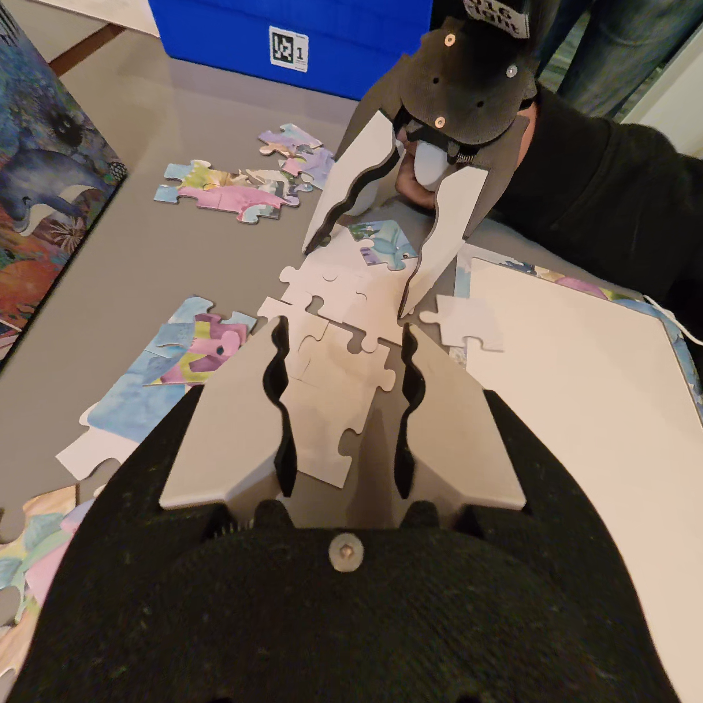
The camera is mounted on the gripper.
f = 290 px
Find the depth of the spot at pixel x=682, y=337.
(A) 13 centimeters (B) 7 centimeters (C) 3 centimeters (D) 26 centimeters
D
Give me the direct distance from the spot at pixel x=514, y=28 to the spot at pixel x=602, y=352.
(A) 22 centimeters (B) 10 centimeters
A
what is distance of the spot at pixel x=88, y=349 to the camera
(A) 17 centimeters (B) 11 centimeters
A
